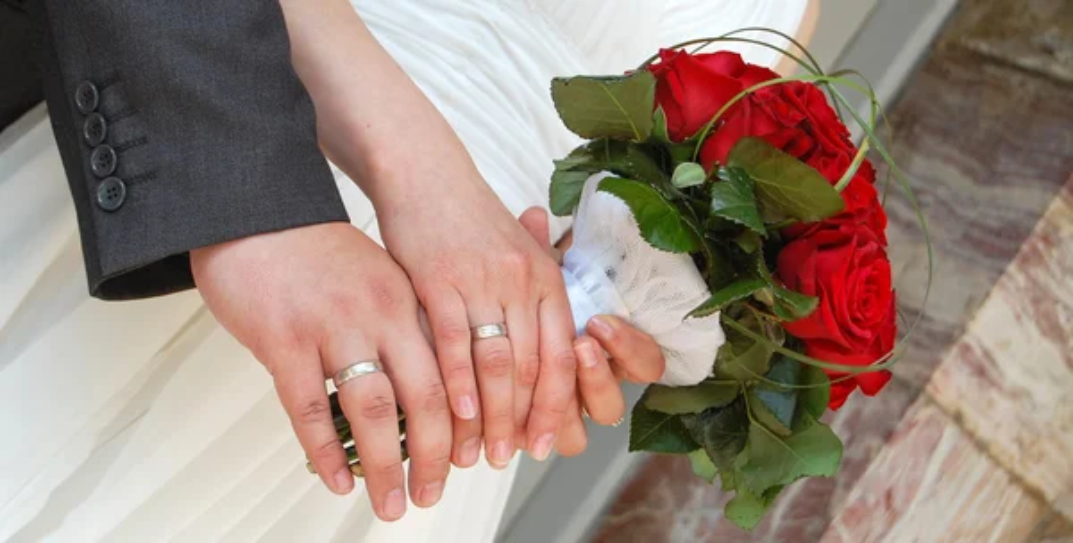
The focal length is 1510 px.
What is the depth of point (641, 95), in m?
0.71
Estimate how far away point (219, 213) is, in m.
0.69
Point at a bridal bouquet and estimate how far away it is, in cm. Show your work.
Pixel: (728, 259)
Edge pixels: (680, 45), (777, 495)
Size in pixels = sqrt((777 - 680)**2 + (495 - 45)**2) = 460 px
Actual size ~ 22.6 cm
Depth = focal length * actual size / size in pixels = 1510 * 22.6 / 460 = 74.2 cm
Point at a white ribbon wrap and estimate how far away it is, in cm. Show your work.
Pixel: (639, 286)
Edge pixels: (576, 213), (710, 372)
Size in pixels = sqrt((710 - 576)**2 + (372 - 213)**2) = 208 px
Actual size ~ 10.7 cm
Depth = focal length * actual size / size in pixels = 1510 * 10.7 / 208 = 77.7 cm
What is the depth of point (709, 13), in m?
1.06
